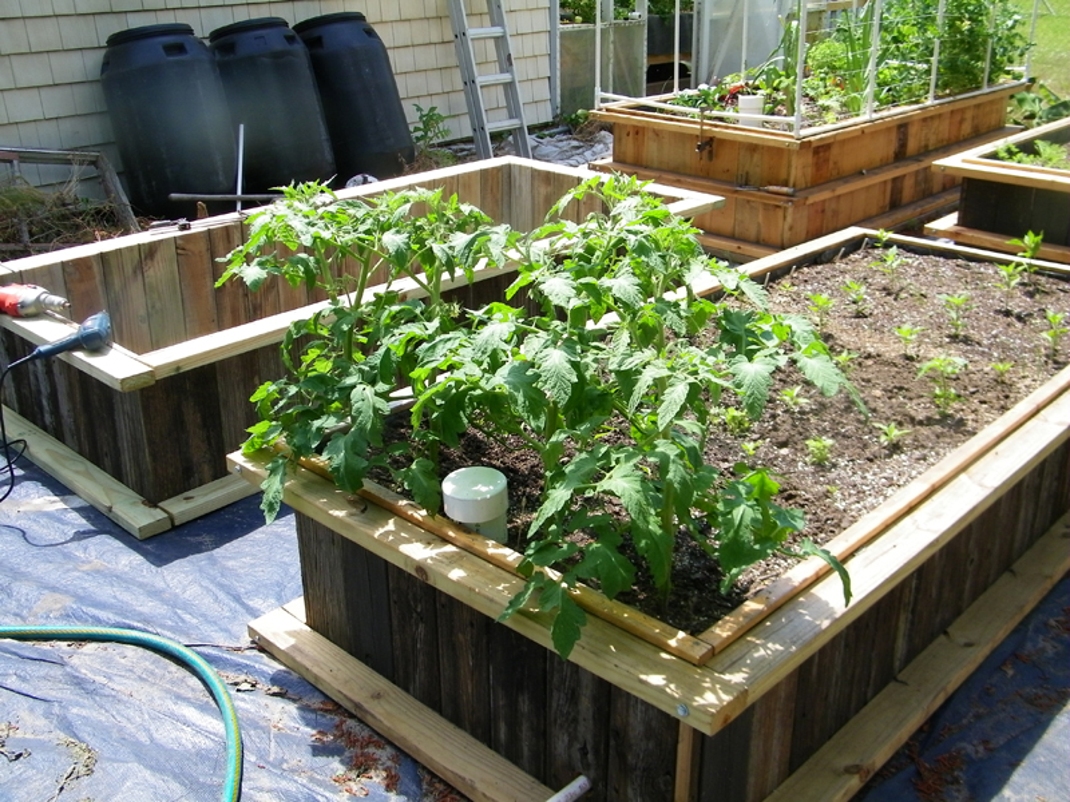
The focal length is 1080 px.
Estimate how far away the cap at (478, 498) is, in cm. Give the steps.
Opposite edges: (442, 495), (508, 495)
Real span ≈ 11.9 cm
Apparent span = 508 - 442 = 66 px
Distance from the camera = focal length * real span / apparent span = 1080 * 11.9 / 66 = 194.7 cm
